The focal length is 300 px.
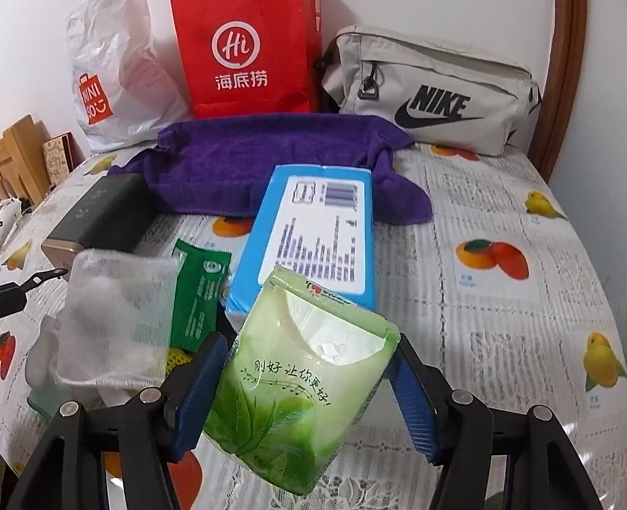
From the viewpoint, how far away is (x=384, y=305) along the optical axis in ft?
0.75

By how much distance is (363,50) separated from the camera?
370 mm

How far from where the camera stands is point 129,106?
399 mm

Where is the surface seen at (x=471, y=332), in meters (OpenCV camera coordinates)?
(0.125, 0.061, 0.204)

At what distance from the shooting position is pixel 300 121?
425 millimetres

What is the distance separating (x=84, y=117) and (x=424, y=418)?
0.68 m

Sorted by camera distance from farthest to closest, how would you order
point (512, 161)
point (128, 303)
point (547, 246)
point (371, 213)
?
1. point (512, 161)
2. point (547, 246)
3. point (371, 213)
4. point (128, 303)

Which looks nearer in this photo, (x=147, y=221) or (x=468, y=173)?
(x=147, y=221)

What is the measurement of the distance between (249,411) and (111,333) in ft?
0.40

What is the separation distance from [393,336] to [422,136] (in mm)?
415

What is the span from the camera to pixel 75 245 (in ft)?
0.66

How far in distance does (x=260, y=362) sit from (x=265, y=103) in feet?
1.51

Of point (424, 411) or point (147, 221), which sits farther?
point (147, 221)

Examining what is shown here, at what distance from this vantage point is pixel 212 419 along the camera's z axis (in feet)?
0.29

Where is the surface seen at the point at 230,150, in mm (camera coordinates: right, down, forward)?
(-122, -157, 410)

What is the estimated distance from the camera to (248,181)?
0.934 feet

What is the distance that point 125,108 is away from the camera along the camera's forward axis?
15.66 inches

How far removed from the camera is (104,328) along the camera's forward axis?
149mm

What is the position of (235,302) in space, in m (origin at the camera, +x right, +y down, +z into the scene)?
(-0.046, 0.028, 0.167)

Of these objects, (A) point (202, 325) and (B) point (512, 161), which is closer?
(A) point (202, 325)

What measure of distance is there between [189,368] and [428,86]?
45.1 cm

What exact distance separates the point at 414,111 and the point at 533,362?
369mm

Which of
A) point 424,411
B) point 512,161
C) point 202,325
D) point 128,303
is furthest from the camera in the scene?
point 512,161
